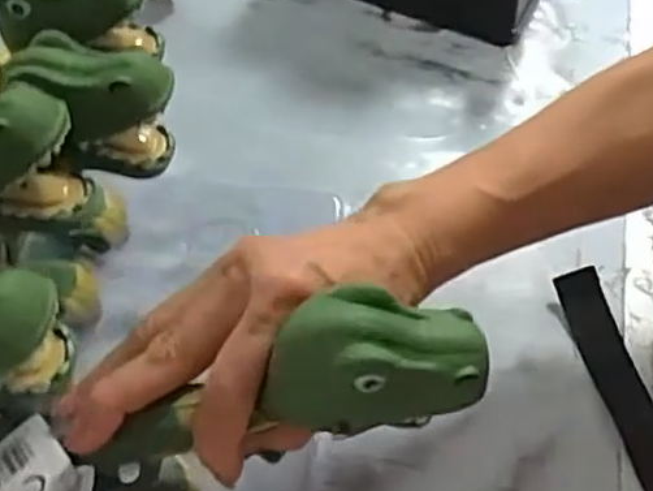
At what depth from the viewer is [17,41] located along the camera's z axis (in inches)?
13.75

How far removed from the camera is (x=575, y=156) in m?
0.350

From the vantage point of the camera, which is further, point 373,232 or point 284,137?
point 284,137

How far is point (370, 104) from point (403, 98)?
0.079 feet

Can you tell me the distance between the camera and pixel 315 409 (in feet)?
0.883

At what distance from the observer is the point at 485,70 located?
0.558 m

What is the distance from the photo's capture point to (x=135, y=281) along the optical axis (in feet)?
1.518

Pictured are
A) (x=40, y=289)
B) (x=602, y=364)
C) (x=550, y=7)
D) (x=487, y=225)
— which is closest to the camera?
(x=40, y=289)

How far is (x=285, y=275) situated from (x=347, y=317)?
51mm

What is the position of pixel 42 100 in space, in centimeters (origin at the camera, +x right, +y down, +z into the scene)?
(-10.2, -5.2, 29.0)

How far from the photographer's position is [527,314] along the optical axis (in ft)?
1.485

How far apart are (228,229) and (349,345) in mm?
252

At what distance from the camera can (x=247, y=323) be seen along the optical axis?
297mm

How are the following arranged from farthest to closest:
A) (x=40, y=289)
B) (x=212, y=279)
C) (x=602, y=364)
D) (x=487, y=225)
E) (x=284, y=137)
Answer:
(x=284, y=137) → (x=602, y=364) → (x=487, y=225) → (x=212, y=279) → (x=40, y=289)

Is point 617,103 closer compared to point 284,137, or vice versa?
point 617,103

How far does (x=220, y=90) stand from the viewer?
0.555 metres

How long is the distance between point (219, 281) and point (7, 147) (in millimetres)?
90

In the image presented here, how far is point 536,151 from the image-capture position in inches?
14.02

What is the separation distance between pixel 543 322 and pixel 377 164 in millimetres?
148

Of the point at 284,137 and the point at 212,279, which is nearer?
the point at 212,279

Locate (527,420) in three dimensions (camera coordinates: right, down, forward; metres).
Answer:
(0.105, 0.091, 0.418)

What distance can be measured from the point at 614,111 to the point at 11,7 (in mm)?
267

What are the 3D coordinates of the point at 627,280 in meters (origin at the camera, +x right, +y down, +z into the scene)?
(0.177, 0.021, 0.463)
